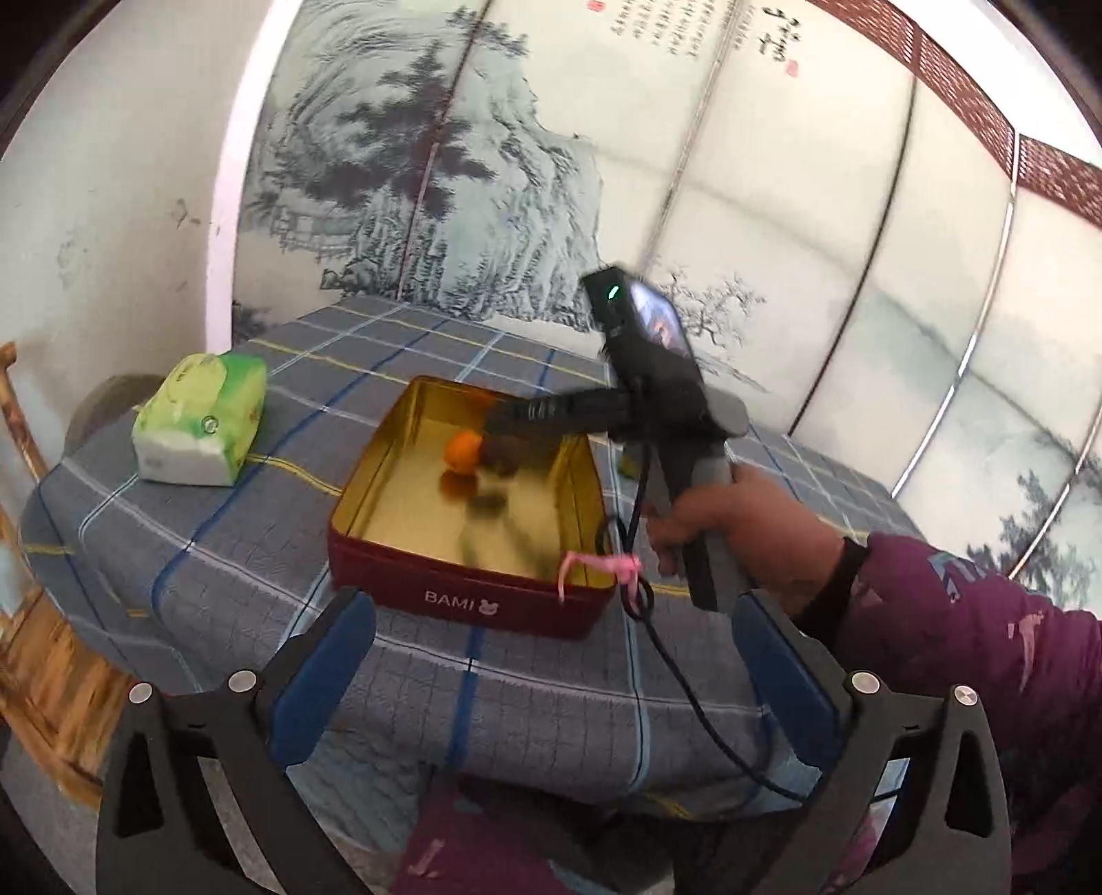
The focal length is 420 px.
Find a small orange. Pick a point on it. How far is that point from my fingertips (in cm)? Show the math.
Where the fingertips would meet: pixel (552, 576), depth ≈ 13.1 cm
Small orange: pixel (461, 451), depth ≈ 35.6 cm
Forward = object depth − fingertip depth = 35.6 − 13.1 = 22.5 cm
Right of the fingertips ≈ -7.8 cm
Down from the fingertips ≈ -4.7 cm
Distance = √(forward² + right² + down²) = √(22.5² + (-7.8)² + (-4.7)²) = 24.3 cm
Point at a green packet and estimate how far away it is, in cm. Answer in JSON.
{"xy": [197, 430], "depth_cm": 23.2}
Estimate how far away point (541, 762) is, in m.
0.181
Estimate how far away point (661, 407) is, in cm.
20.8
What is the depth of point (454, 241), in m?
0.776
